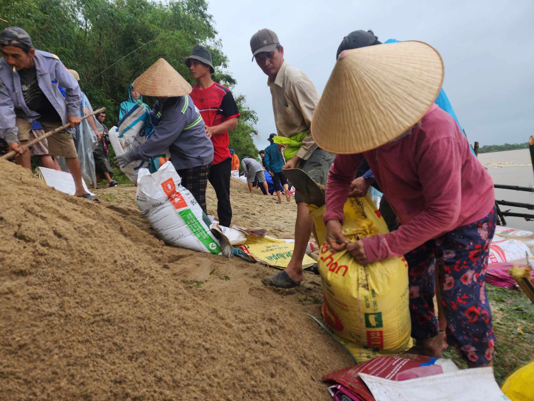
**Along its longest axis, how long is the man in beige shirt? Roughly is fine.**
1.4 m

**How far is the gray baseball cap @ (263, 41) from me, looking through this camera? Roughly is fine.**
2.5 m

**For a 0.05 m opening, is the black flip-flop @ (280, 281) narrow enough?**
no

